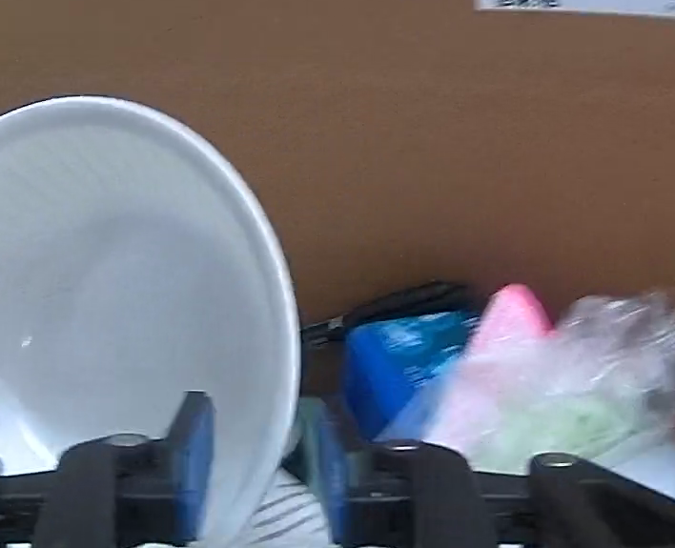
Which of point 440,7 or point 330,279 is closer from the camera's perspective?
point 440,7

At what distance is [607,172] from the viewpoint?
0.591 ft

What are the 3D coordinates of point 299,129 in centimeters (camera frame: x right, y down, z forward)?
(-1.0, -4.0, 19.4)

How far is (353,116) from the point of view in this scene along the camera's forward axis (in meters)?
0.189

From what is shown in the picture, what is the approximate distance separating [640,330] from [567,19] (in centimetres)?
8.0

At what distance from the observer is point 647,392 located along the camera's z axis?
6.43 inches

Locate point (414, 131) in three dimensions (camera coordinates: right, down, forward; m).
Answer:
(0.021, -0.038, 0.187)

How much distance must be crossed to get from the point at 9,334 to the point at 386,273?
0.108 metres

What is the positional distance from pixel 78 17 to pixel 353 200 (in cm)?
9.8

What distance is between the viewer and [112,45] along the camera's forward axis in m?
0.194

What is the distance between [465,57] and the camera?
0.572 ft

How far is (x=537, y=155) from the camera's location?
18.3 centimetres

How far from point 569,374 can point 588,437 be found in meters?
0.015

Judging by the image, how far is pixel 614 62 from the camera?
166mm

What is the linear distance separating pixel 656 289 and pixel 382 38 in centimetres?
10.5

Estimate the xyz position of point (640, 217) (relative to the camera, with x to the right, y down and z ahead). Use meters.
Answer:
(0.084, -0.015, 0.184)

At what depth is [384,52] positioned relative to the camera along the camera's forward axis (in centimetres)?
17.8

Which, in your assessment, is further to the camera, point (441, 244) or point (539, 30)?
point (441, 244)

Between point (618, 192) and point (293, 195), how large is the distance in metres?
0.092

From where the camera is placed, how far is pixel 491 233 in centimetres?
19.6

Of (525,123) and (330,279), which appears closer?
(525,123)
